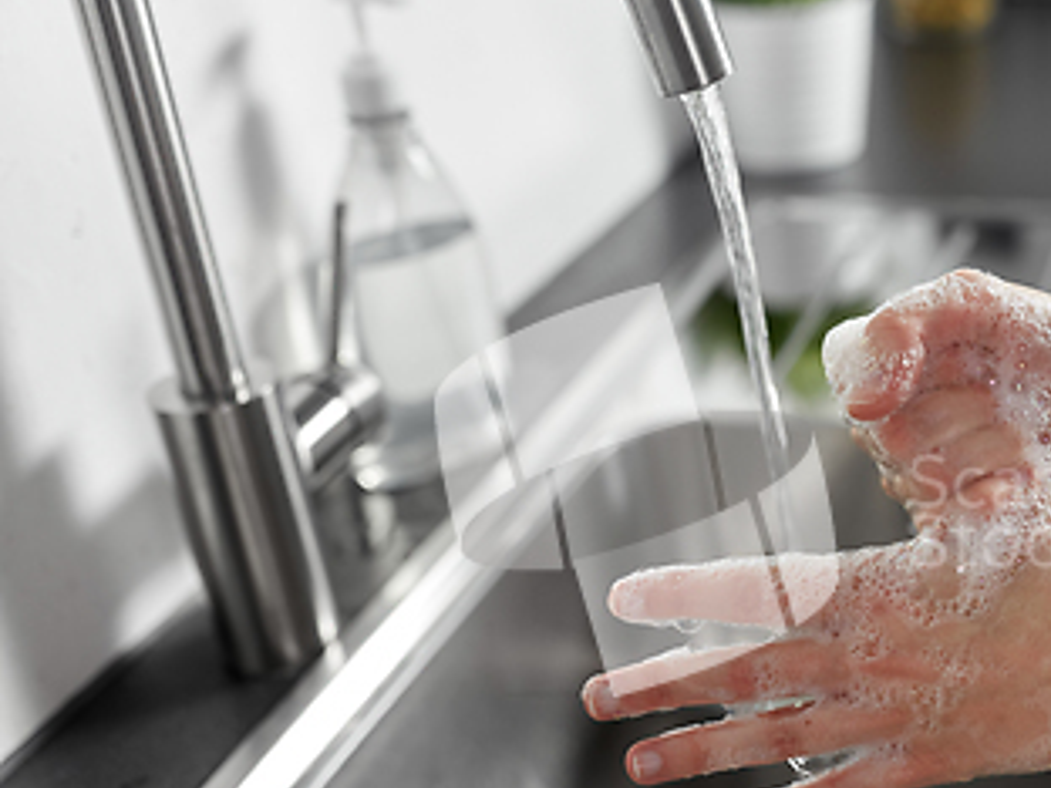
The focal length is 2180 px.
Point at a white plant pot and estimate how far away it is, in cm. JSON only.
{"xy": [800, 82], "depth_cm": 120.7}
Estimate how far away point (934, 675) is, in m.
0.70
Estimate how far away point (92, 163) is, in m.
0.80
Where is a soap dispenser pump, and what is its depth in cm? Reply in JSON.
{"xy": [402, 264], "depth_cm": 89.9}
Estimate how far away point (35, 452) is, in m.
0.78
